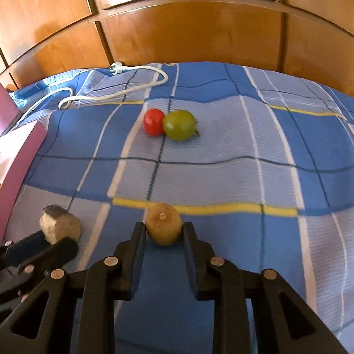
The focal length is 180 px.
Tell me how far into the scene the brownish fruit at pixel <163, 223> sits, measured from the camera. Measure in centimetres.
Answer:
10.9 centimetres
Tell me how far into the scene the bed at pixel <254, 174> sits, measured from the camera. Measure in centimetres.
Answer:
14.4 centimetres
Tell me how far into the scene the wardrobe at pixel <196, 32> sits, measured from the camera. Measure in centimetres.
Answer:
26.4 centimetres
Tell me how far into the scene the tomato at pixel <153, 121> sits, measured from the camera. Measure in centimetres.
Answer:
18.1 centimetres
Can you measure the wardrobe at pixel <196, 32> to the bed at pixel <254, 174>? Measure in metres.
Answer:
0.315 metres
